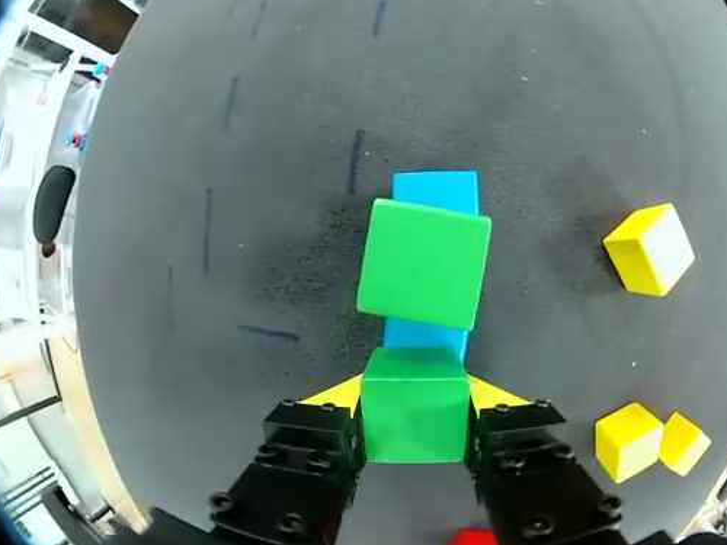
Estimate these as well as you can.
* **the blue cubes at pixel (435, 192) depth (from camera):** 10 cm
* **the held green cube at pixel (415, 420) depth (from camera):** 8 cm
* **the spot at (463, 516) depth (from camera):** 14 cm
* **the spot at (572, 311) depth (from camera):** 12 cm
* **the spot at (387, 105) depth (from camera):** 13 cm
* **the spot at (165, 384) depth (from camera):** 18 cm
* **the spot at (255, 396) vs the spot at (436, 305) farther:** the spot at (255, 396)
